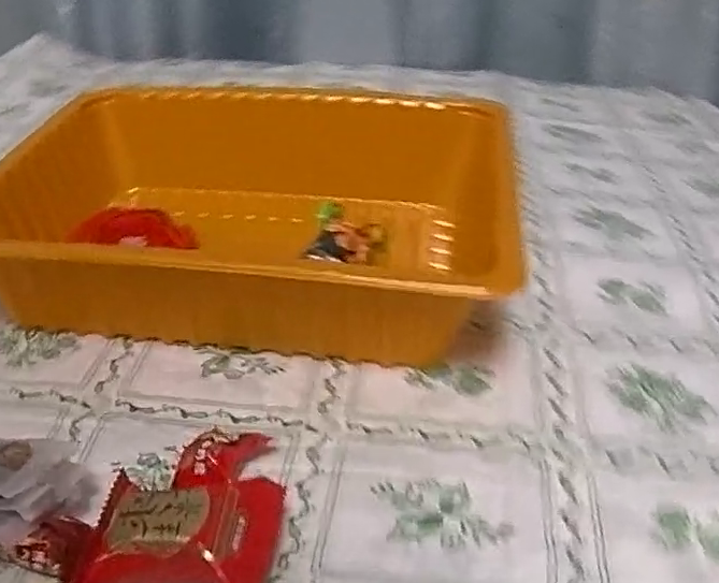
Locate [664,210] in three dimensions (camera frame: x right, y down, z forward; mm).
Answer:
(210, -61, 528)

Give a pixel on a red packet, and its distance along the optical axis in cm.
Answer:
(188,538), 24.2 cm

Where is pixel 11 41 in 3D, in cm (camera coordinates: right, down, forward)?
(-41.1, -32.1, 88.7)

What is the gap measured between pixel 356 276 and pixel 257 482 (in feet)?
0.293

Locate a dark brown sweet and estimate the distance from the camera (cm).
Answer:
(27, 551), 24.4 cm

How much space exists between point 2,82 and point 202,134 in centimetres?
39.4

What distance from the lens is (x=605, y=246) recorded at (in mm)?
475

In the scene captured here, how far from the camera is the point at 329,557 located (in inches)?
10.43

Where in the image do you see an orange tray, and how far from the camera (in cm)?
[22,216], 41.0 cm

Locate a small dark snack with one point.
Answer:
(349, 243)

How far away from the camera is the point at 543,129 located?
658 millimetres

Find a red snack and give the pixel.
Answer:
[134,227]

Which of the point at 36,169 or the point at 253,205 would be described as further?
the point at 253,205

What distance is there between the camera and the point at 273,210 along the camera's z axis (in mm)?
491

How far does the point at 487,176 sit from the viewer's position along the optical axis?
414 mm

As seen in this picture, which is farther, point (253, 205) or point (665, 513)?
point (253, 205)

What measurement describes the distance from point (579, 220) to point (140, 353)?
28.9cm

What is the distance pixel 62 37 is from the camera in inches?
34.41

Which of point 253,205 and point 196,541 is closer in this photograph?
point 196,541

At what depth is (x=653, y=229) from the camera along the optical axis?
500 millimetres

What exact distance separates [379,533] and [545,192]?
32.6 cm

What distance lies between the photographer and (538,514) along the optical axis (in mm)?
286
